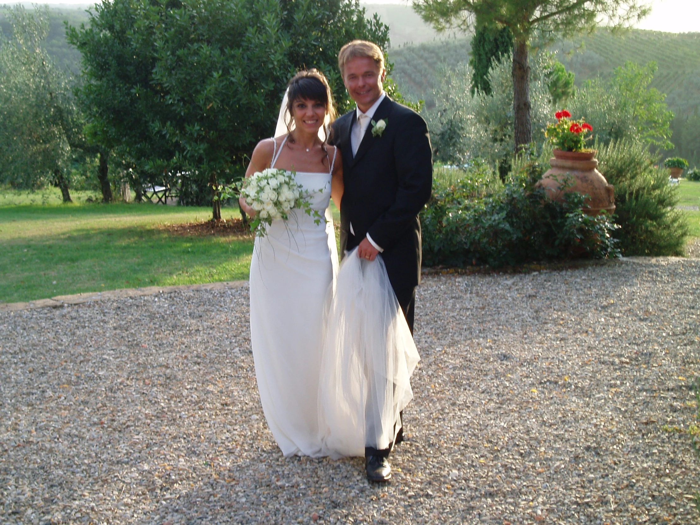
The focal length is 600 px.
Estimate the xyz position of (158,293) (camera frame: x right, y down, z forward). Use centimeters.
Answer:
(-208, 34, 647)

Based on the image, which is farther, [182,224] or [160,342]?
[182,224]

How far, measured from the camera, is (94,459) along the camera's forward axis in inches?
122

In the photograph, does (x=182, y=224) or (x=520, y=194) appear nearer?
(x=520, y=194)

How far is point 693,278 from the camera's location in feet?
22.2

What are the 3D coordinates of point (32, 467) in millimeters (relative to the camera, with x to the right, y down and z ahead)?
(-1624, 1045, 3043)

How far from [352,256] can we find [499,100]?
681 inches

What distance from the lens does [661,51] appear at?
61250 mm

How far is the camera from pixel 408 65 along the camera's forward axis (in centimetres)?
5509

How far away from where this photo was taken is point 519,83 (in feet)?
35.6

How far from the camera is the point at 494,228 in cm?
727

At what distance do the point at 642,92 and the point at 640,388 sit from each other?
34.0 m

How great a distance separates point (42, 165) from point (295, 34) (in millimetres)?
13373

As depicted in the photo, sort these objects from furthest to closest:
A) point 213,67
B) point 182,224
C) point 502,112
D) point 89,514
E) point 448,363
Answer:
point 502,112
point 182,224
point 213,67
point 448,363
point 89,514

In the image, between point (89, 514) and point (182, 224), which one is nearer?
point (89, 514)

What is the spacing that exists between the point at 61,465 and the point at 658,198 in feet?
26.8

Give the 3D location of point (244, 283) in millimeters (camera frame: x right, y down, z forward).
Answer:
(-1197, 242, 6770)

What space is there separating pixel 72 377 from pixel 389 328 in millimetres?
2649

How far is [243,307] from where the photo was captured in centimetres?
600

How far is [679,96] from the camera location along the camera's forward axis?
5262 centimetres

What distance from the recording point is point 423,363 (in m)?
4.46

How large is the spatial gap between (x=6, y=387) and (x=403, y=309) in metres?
2.94

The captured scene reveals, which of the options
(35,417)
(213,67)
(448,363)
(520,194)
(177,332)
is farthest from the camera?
(213,67)
